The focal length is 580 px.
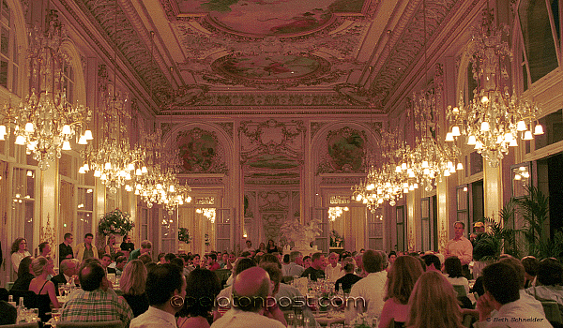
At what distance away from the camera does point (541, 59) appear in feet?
32.0

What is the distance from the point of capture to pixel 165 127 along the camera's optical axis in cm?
2186

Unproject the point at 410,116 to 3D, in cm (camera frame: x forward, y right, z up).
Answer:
(1795, 399, 146)

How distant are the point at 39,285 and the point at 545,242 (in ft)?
25.0

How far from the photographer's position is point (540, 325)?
3.51 m

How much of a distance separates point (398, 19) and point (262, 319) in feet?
41.1

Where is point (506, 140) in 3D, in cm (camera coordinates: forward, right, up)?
(788, 305, 32)

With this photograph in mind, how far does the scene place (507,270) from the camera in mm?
3527

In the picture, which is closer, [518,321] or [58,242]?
[518,321]

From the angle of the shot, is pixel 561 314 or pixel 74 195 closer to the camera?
pixel 561 314

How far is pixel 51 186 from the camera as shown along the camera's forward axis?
1149 centimetres

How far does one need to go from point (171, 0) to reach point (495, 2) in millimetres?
7021

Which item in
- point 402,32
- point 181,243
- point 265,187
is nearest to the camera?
point 402,32

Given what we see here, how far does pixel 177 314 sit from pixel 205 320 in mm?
465

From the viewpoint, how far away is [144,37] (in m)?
15.2

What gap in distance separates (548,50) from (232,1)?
23.0ft

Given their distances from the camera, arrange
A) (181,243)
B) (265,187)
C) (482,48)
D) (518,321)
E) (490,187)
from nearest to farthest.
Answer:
(518,321) → (482,48) → (490,187) → (181,243) → (265,187)

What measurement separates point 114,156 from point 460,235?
21.4 feet

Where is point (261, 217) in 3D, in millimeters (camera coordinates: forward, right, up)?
(37125, -1289, -3446)

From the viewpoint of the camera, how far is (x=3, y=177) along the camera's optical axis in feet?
32.6

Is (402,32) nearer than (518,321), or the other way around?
(518,321)

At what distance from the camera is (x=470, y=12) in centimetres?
1201

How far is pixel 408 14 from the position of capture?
13797 millimetres
